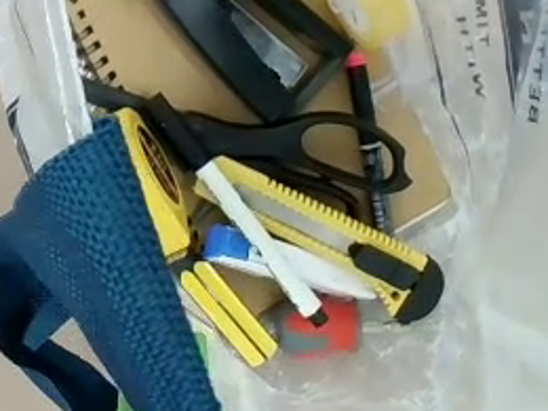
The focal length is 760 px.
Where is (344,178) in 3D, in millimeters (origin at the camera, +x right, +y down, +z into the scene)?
(33, -13, 360)

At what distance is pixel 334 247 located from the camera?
33.7 centimetres

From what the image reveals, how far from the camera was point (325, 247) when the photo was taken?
33.7cm

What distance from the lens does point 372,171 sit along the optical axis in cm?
36.0

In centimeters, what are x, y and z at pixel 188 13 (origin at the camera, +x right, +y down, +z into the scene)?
(-3.8, -8.6, 33.5)

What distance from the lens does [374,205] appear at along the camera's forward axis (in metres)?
0.364

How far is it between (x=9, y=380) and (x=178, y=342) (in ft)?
0.954

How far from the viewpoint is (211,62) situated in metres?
0.344

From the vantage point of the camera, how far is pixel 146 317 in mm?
111

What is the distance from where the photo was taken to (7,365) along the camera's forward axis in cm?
36.7

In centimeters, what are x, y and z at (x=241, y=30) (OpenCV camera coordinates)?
(-1.4, -7.9, 34.0)

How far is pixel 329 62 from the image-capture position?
1.141 feet

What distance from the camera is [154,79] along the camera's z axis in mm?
353
